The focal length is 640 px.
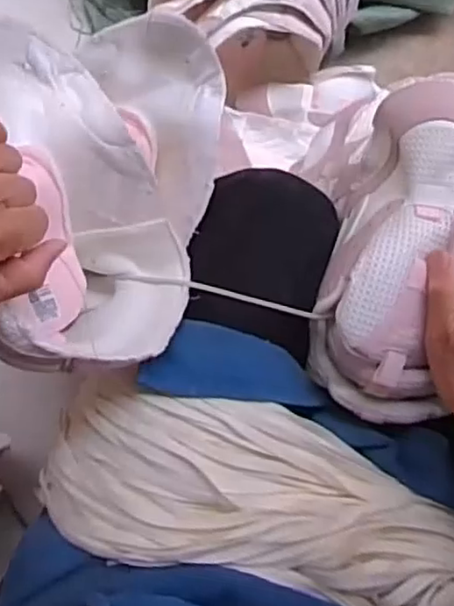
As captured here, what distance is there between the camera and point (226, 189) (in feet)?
1.517

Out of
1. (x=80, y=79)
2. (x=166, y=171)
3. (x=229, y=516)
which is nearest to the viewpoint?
(x=80, y=79)

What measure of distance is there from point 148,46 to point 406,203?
0.686 feet

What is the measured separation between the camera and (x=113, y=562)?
0.440 meters

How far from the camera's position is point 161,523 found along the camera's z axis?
1.428 feet

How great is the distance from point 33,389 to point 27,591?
445mm

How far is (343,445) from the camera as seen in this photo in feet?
1.529

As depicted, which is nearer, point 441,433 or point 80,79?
point 80,79

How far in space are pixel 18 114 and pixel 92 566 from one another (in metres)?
0.301

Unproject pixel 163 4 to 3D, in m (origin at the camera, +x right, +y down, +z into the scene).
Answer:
(-0.069, -0.324, 0.665)

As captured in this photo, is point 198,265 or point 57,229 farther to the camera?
point 198,265

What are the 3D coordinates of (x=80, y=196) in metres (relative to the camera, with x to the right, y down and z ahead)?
(-0.100, -0.073, 0.423)

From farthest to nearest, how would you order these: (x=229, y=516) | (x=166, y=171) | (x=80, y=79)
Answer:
1. (x=166, y=171)
2. (x=229, y=516)
3. (x=80, y=79)

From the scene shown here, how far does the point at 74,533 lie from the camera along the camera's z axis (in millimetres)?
445

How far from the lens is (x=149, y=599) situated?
38.1cm

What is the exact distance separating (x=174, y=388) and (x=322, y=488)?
120 millimetres

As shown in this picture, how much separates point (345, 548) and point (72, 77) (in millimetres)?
351

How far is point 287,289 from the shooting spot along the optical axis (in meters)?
0.454

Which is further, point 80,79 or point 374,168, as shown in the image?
point 374,168

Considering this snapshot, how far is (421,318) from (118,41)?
275 mm

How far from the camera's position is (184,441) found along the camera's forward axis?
0.438 metres

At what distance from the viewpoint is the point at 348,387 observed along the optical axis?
1.539 feet

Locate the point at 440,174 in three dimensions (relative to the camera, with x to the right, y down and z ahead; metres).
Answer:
(0.140, -0.085, 0.425)
